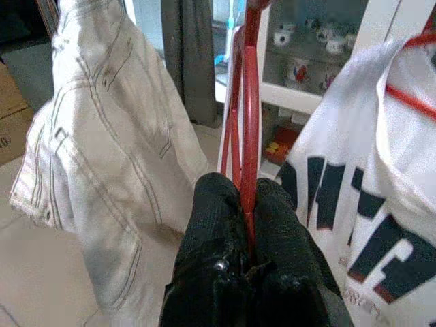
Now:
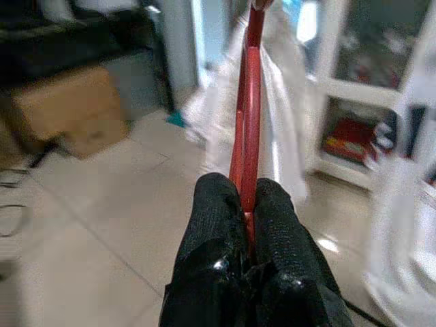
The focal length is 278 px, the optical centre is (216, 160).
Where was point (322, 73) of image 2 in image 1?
hidden
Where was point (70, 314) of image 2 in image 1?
out of view
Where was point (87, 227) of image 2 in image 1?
out of view
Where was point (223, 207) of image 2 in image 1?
on the gripper
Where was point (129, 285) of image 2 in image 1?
out of view
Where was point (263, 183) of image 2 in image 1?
on the gripper
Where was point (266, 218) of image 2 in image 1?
on the gripper
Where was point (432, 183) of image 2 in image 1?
hidden
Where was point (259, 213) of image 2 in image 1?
on the gripper
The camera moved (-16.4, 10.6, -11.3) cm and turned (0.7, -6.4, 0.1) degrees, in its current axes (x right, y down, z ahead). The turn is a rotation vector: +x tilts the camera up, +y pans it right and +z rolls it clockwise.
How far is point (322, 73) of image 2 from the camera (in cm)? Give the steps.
In image 1: hidden, so can't triangulate
Depth by eye ≈ 103.9 cm
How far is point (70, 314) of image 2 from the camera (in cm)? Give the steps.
In image 1: out of view, so can't triangulate
Depth by eye ≈ 85.1 cm
